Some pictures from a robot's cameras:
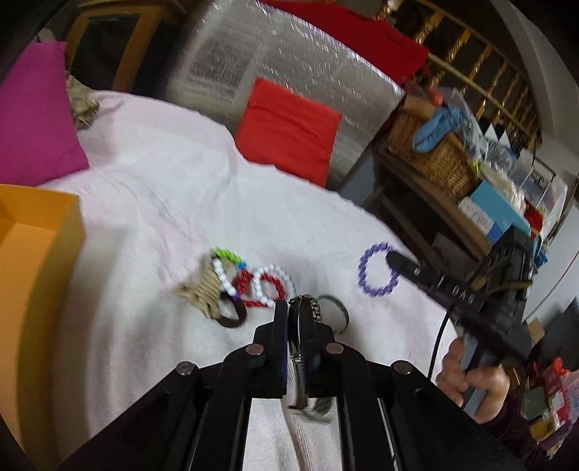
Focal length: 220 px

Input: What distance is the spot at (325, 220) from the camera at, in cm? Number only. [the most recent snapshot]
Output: 54.0
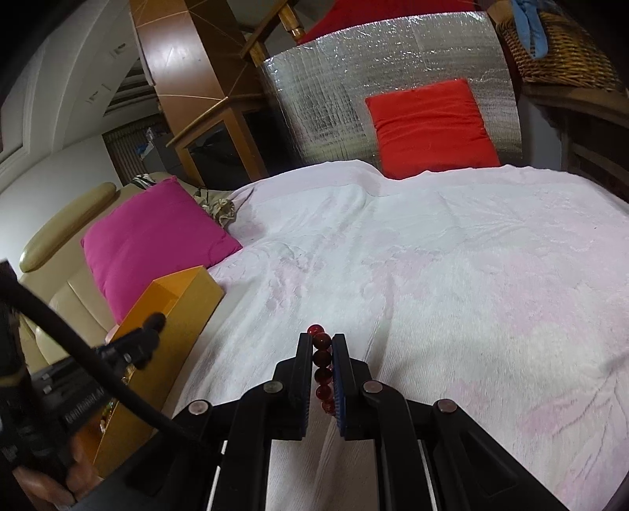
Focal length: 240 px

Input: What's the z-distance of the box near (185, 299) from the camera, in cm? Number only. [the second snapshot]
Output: 30.8
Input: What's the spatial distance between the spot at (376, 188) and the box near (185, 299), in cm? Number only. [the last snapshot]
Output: 47.1
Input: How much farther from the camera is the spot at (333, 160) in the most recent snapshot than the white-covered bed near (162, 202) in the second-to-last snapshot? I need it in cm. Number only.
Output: 67.0
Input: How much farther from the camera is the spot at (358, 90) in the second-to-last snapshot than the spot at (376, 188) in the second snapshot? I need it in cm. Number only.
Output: 23.6
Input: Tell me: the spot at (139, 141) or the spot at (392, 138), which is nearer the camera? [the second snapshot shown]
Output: spot at (392, 138)
